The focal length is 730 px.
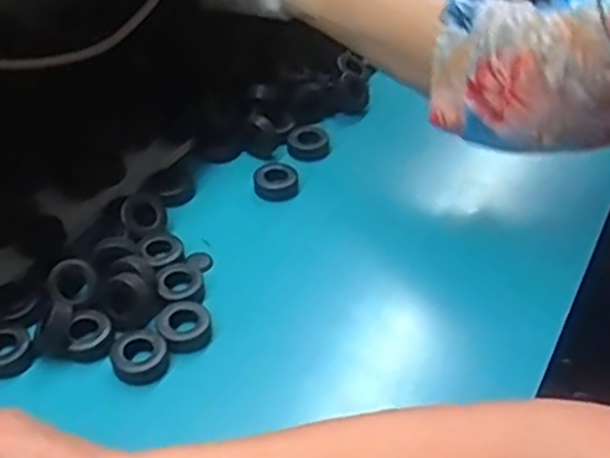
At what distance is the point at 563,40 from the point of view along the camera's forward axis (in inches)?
20.40

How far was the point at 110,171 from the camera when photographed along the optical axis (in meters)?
0.63

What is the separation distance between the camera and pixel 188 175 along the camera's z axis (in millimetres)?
640

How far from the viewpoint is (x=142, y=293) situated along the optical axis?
495 millimetres

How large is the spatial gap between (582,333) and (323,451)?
530 mm

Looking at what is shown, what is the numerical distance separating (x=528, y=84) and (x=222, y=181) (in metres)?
0.27

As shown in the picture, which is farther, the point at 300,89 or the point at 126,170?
the point at 300,89

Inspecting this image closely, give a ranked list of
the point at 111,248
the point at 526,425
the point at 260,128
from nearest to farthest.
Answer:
the point at 526,425, the point at 111,248, the point at 260,128

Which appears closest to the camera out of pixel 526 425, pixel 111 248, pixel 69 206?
pixel 526 425

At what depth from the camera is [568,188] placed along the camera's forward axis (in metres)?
0.68

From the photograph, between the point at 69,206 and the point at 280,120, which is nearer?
the point at 69,206

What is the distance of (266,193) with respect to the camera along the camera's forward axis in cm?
62.6

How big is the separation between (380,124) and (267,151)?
0.14 metres

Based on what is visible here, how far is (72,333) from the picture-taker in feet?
1.60

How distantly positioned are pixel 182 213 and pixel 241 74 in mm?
168

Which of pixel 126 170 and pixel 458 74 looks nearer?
pixel 458 74

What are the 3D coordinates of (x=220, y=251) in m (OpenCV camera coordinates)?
(-0.067, 0.018, 0.571)

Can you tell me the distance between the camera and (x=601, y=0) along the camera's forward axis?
521mm

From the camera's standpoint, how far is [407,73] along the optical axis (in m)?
0.59

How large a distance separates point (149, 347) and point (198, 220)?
0.485ft

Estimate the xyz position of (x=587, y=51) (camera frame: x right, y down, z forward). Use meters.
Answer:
(0.191, -0.121, 0.518)

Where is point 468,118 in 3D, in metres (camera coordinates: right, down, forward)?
(0.120, -0.082, 0.555)

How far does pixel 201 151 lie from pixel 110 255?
0.594ft
